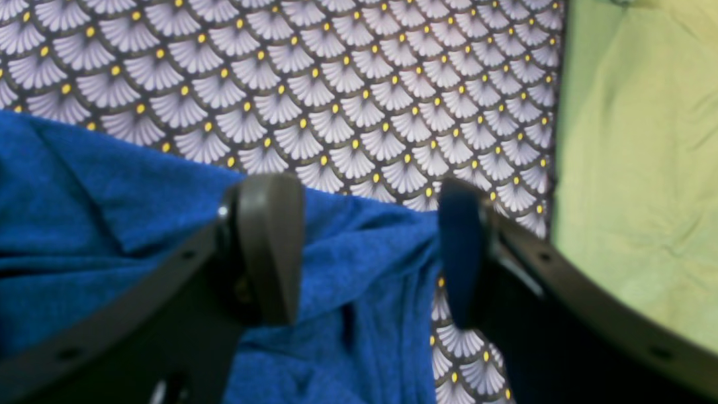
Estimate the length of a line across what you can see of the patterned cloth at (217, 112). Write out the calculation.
Actual size ~ 36.6 cm
Edges: (31, 112), (554, 112)
Apparent size = 554 - 31 = 523 px
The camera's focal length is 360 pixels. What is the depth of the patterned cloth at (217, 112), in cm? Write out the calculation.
Distance from the camera = focal length * actual size / apparent size = 360 * 36.6 / 523 = 25.2 cm
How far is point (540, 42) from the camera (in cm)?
32.8
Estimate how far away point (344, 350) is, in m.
0.22
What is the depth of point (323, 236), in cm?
22.9
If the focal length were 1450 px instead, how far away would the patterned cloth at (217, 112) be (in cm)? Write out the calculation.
Distance from the camera = focal length * actual size / apparent size = 1450 * 36.6 / 523 = 101.5 cm
